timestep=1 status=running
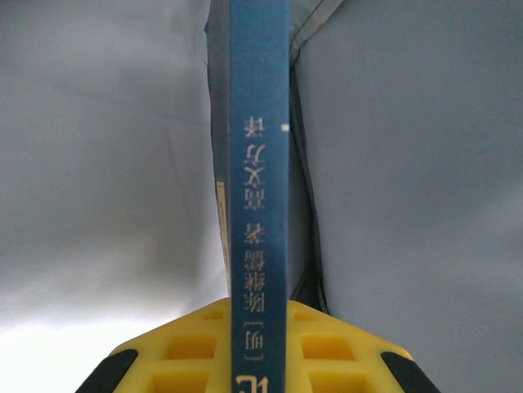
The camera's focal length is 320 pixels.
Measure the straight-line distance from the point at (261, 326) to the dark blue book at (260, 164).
25 mm
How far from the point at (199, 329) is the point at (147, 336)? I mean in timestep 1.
11 mm
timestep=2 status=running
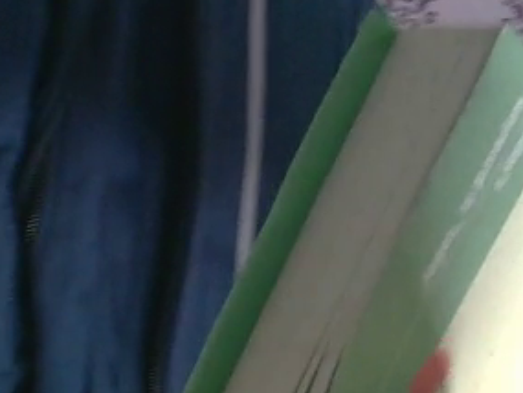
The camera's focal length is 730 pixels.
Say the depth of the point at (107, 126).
238 mm
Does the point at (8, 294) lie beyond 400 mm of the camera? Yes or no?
no
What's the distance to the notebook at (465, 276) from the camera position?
97 mm
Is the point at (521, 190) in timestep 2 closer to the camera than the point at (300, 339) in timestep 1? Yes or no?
no
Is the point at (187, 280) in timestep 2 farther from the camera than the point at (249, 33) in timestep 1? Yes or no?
yes
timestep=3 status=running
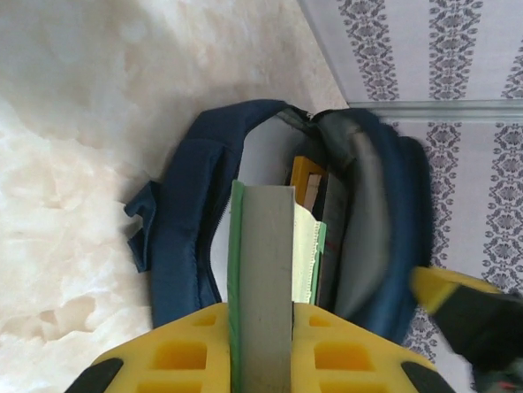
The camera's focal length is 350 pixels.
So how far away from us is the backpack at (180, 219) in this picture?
257 mm
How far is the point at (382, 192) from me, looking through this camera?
301 mm
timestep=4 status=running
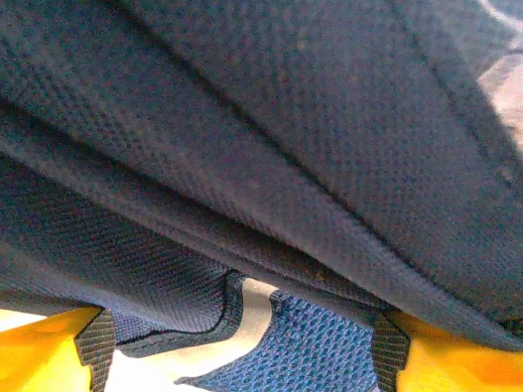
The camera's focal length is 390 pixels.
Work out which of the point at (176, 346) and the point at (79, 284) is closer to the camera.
the point at (79, 284)
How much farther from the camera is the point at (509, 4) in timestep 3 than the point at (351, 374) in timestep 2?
401 mm
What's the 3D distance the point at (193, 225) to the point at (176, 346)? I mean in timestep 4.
63 mm
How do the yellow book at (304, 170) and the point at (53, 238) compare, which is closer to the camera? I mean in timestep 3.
the point at (53, 238)
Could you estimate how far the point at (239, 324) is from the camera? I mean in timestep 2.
97 mm
